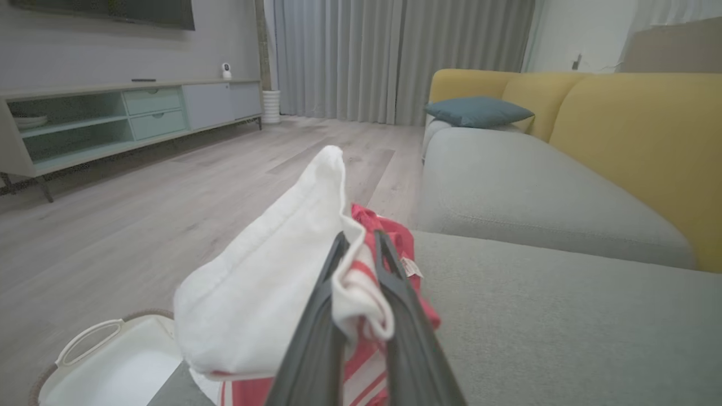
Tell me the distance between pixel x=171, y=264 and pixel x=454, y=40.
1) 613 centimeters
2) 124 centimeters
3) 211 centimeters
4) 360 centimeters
4
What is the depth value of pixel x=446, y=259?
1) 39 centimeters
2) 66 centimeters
1
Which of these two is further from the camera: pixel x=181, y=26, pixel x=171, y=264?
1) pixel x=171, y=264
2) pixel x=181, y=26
2
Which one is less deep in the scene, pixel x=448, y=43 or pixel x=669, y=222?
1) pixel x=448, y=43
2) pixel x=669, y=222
2
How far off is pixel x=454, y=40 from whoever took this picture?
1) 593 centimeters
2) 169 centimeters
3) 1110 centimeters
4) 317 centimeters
4
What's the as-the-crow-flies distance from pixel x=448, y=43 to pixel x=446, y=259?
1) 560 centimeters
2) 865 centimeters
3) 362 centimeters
3
